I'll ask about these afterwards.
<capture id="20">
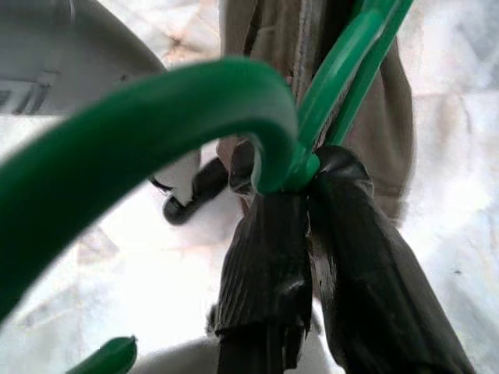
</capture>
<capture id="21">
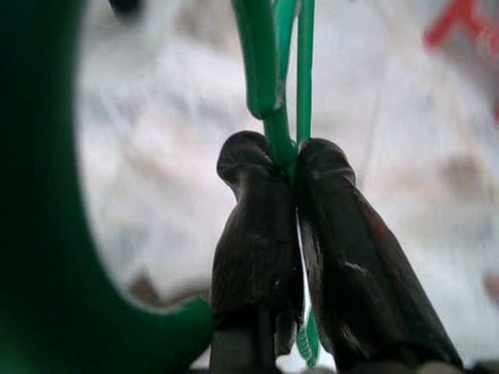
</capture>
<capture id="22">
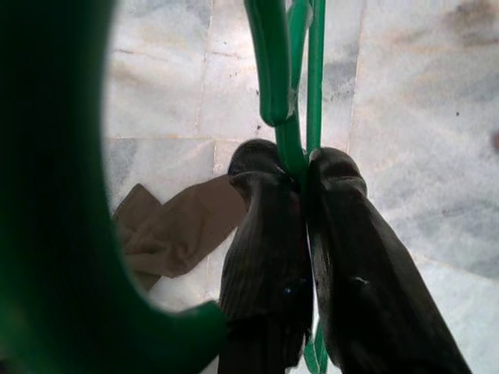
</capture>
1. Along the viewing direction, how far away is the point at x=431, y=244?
630 millimetres
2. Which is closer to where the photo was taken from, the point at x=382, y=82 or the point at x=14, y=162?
the point at x=14, y=162
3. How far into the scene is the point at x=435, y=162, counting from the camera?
643 millimetres
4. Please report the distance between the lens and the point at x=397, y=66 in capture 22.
661 millimetres
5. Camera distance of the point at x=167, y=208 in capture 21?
751 millimetres
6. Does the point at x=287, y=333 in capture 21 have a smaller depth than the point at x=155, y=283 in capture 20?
yes
